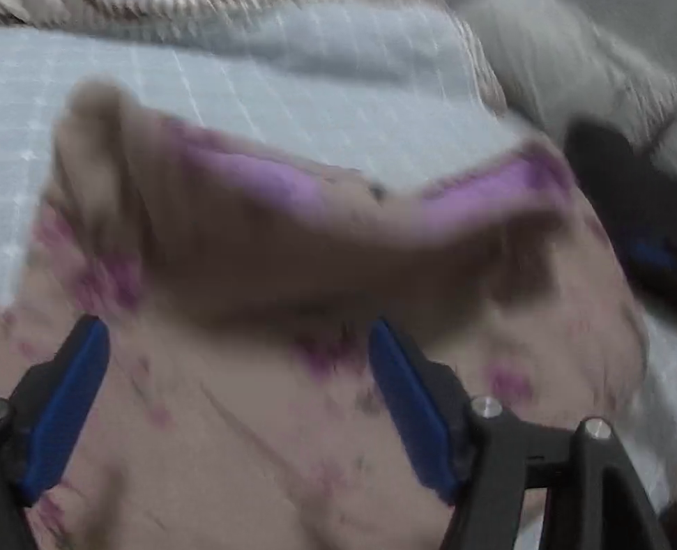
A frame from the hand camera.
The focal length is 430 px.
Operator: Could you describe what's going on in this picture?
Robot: Two blue-padded gripper fingers reach over a beige fabric item with pink and purple flowers, part of it folded up to show lighter purple patches. It rests on a pale blue-grey cloth with a grid pattern, with more greyish fabric behind it. The picture is somewhat blurry, and another dark object shows at the right edge.
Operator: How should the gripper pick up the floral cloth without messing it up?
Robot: Pinch a raised fold or edge gently and lift slowly so the fabric doesn't bunch up or snag.
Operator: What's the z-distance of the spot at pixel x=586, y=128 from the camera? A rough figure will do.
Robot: That's 84 centimeters.
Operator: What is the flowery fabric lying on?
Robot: A pale checked cloth
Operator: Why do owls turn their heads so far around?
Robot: Their eyes can barely move in their sockets, so they turn their heads to look around.
